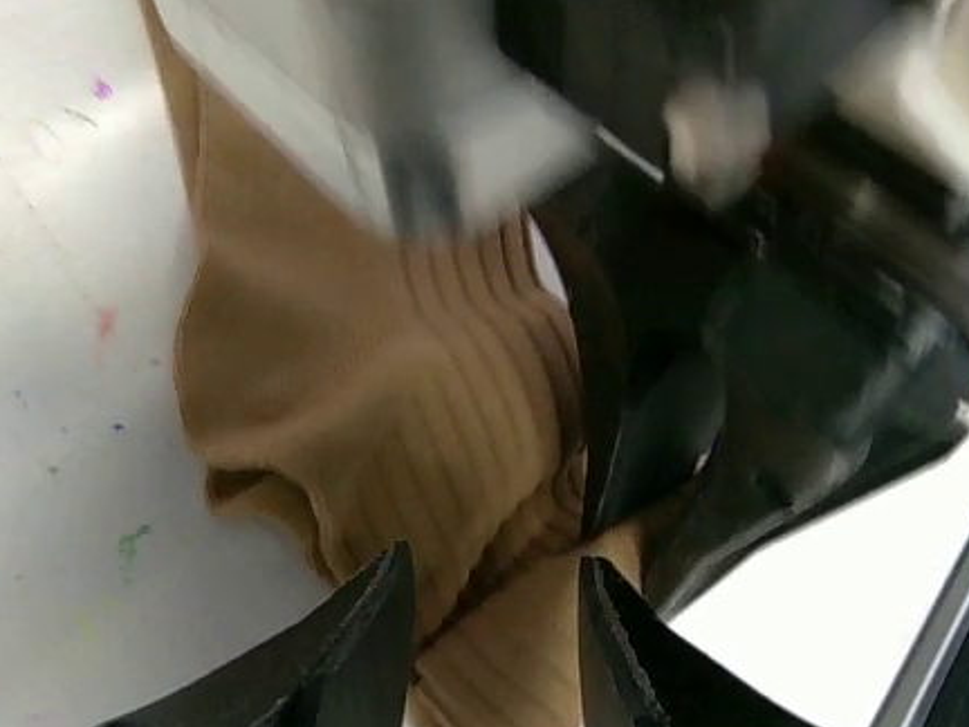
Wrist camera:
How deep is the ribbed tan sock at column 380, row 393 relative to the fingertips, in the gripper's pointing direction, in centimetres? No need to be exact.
about 4 cm
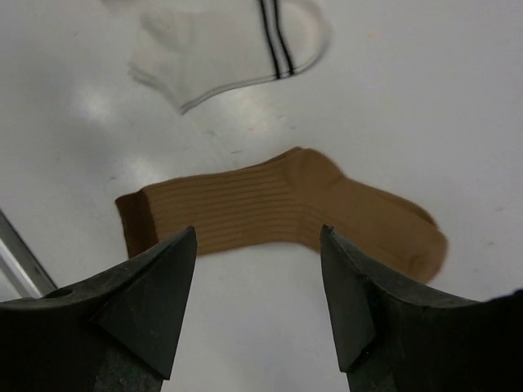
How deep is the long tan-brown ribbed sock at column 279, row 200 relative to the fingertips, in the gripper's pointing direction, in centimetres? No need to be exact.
about 11 cm
